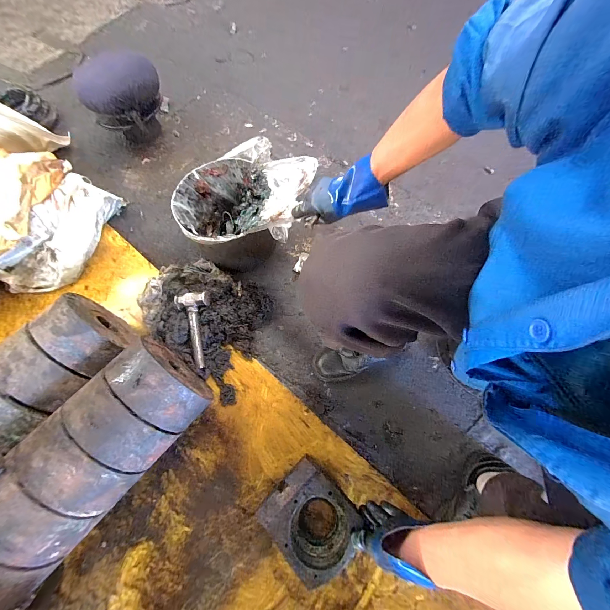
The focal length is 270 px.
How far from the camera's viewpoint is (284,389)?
2.265 ft

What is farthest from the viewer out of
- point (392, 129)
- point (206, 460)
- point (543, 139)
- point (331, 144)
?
point (331, 144)

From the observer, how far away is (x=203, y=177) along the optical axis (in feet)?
2.576

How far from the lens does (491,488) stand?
49.5 centimetres

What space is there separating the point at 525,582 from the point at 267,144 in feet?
3.070

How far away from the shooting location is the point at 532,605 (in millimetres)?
264

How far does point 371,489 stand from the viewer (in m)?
0.589

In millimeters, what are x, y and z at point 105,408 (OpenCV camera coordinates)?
(-356, 184, 475)

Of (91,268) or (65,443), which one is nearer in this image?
(65,443)

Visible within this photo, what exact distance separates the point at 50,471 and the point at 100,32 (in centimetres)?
194.4

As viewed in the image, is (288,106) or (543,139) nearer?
(543,139)

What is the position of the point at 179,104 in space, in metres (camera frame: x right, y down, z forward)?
(-0.536, -0.859, 1.138)

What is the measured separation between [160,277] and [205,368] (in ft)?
0.993

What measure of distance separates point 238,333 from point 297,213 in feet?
1.164

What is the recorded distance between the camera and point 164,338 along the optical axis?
715 millimetres

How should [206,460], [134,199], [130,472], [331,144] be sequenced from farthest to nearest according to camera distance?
[331,144], [134,199], [206,460], [130,472]

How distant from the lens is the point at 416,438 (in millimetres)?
632

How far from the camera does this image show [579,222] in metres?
0.202

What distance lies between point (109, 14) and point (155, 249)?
1.509m

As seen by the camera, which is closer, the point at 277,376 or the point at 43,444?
the point at 43,444

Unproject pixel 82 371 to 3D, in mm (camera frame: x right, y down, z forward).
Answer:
(-460, 138, 550)

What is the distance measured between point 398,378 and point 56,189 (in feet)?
3.701

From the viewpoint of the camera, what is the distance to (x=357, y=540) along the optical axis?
483 mm
